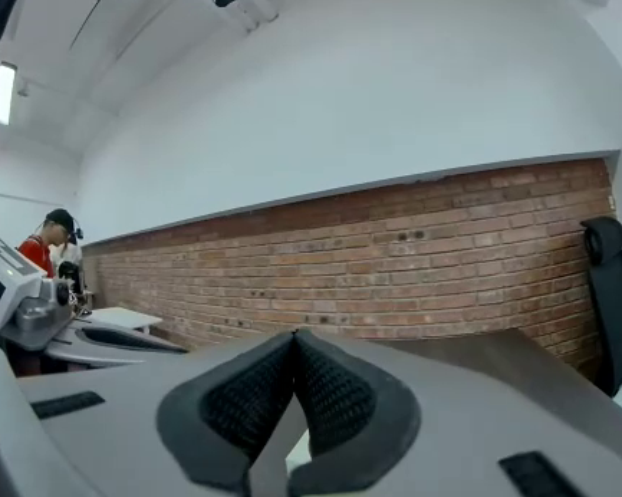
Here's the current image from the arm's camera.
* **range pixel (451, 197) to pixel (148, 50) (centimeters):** 278.5
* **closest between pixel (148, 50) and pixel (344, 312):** pixel (344, 312)
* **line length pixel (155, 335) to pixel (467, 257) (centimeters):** 216.6
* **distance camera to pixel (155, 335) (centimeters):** 152.3
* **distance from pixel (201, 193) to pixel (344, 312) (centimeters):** 101.9
